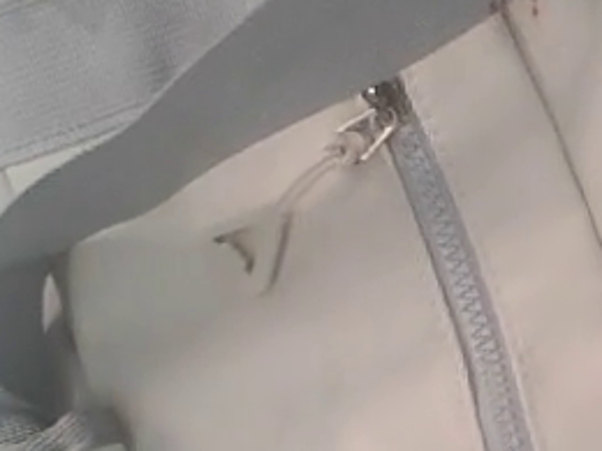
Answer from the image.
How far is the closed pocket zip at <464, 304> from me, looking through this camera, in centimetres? It's roughly 28.9 centimetres from the lens.
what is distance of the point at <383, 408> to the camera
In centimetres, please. I'd say 29.0 centimetres.
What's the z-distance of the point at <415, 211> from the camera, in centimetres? About 29.4 centimetres.
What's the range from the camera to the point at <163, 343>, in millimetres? Depth: 306 millimetres.
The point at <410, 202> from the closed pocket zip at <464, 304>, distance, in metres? I'd say 0.030 metres.
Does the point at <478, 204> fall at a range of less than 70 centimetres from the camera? yes
